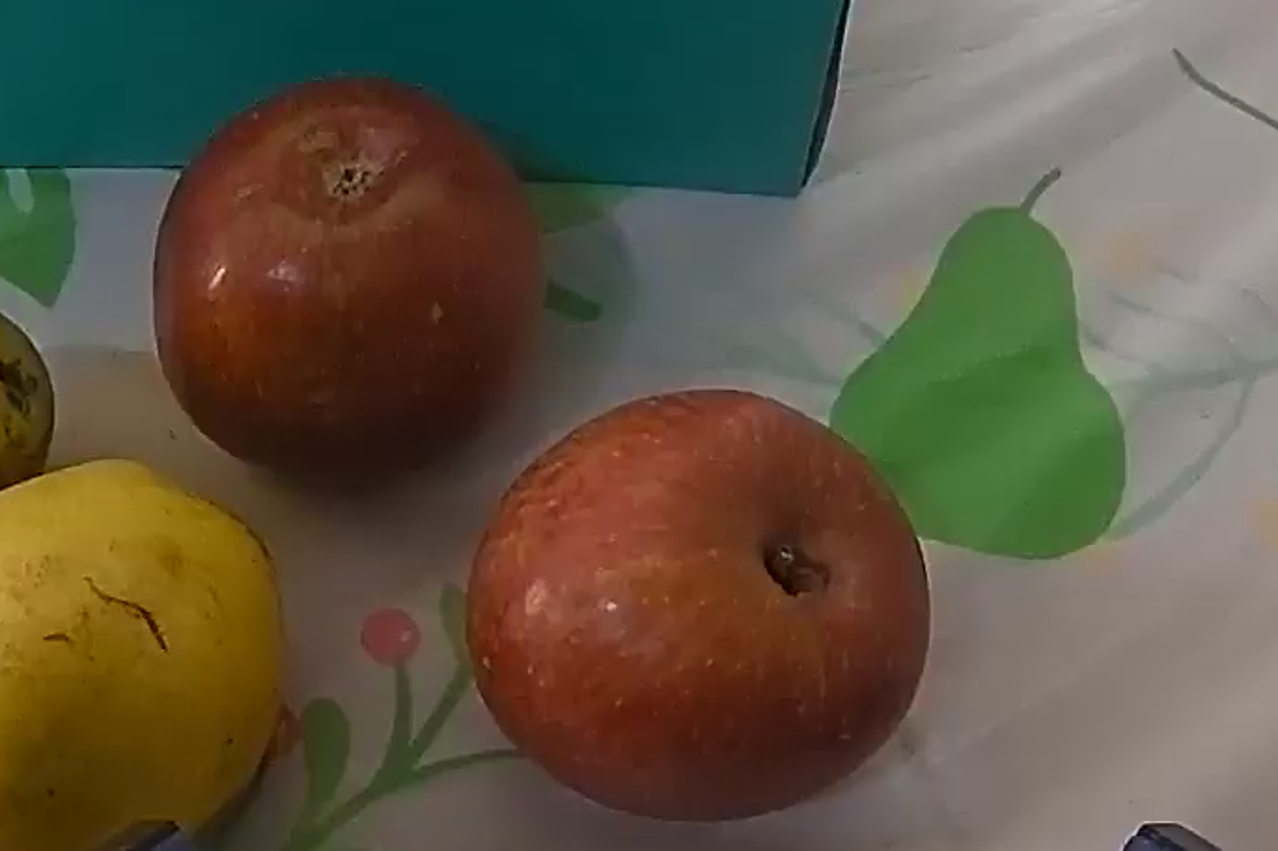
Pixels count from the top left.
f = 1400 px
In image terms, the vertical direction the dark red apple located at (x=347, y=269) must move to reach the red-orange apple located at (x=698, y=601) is down.
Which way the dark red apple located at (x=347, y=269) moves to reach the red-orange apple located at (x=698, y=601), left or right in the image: right.
